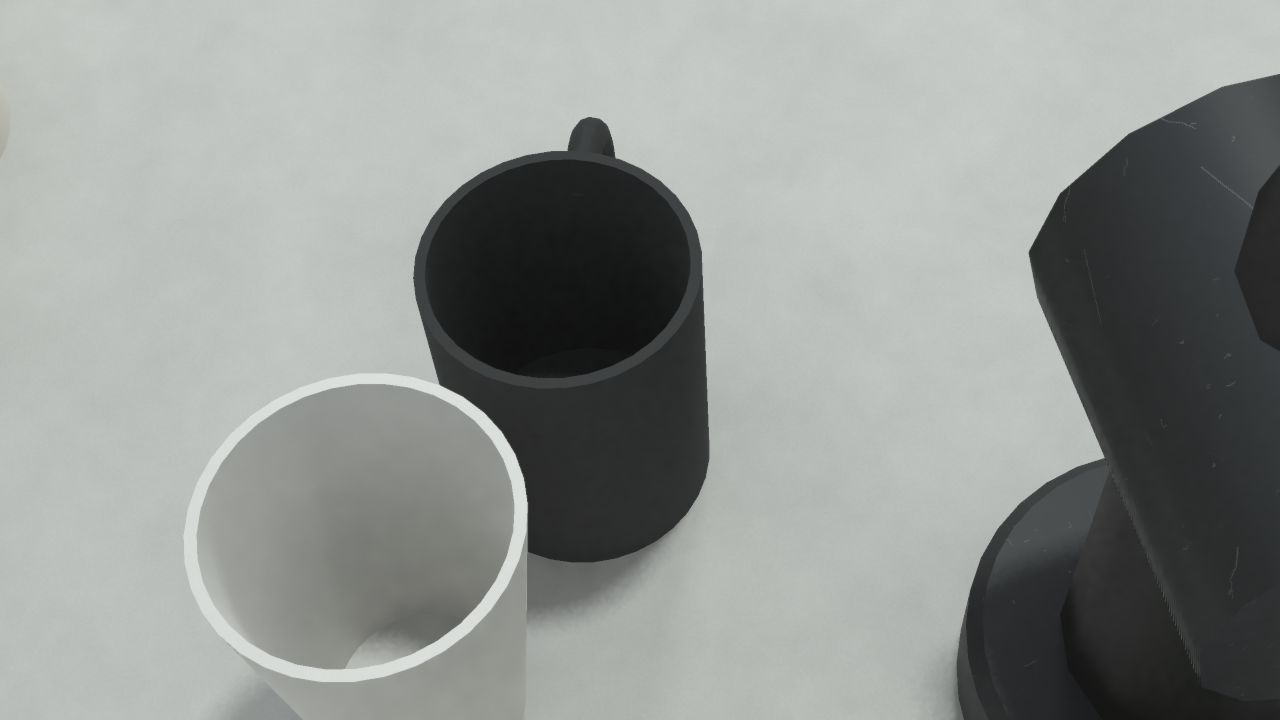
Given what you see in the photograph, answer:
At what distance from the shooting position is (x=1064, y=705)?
474mm

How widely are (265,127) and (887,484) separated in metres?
0.249

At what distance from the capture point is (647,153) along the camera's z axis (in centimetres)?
62.1

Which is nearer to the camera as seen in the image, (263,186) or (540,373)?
(540,373)

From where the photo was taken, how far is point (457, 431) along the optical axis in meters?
0.450

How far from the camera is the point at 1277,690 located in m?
0.377

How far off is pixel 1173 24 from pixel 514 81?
22.9cm

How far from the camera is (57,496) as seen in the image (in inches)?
22.13

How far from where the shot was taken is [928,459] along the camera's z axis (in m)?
0.553

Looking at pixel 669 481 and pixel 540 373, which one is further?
pixel 540 373

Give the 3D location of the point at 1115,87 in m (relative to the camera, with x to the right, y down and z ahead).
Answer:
(0.161, -0.092, 0.625)

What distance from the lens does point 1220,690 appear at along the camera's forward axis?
369 millimetres

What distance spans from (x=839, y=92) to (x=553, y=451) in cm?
20.7

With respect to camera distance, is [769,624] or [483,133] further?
[483,133]

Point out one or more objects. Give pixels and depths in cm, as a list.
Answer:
- cup [368,552]: 50.1 cm

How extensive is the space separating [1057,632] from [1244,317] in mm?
162

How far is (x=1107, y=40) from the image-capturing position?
63.7 cm

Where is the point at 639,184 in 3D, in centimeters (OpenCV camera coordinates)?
(0.0, -4.7, 49.3)
